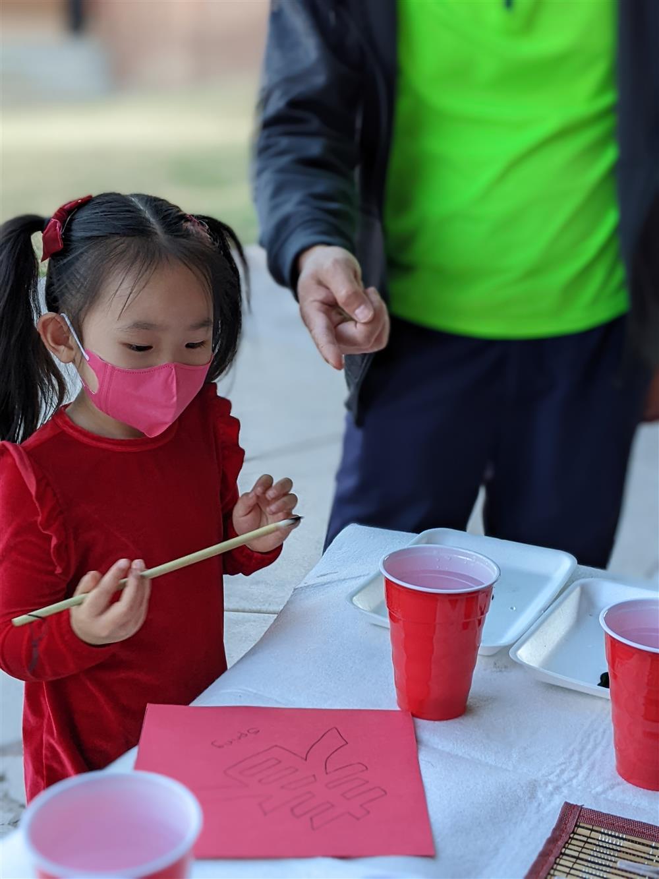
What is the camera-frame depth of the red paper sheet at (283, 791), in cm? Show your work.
Edges: (134, 767), (419, 767)
Real size across the line of sight ≈ 21.2 cm
Size in the image = 419 - 134 = 285 px
Focal length ≈ 1040 px
Depth = focal length · real size / size in the image = 1040 · 21.2 / 285 = 77.4 cm
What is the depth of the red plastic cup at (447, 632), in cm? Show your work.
Edges: (440, 545), (440, 720)
Real size across the line of sight ≈ 14.4 cm
Size in the image = 720 - 545 = 175 px
Depth = focal length · real size / size in the image = 1040 · 14.4 / 175 = 85.6 cm
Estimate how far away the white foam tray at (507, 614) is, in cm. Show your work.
Edges: (351, 600), (575, 561)
Real size across the line of sight ≈ 25.0 cm
Size in the image = √((575 - 351)² + (600 - 561)²) = 227 px
Depth = focal length · real size / size in the image = 1040 · 25.0 / 227 = 114.5 cm
